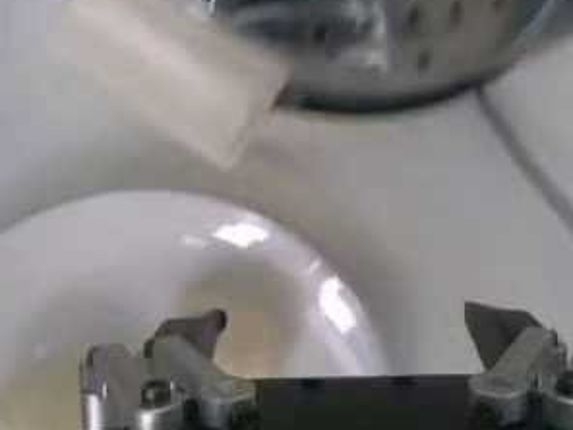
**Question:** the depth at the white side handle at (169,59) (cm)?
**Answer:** ~24.0 cm

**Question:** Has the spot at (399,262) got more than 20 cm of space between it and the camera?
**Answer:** Yes

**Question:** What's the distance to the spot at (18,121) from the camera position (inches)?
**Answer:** ~16.6 in

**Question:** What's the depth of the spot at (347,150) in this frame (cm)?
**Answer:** ~44.9 cm

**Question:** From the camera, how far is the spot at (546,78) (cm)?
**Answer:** ~47.4 cm

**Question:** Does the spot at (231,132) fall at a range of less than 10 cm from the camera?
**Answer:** No

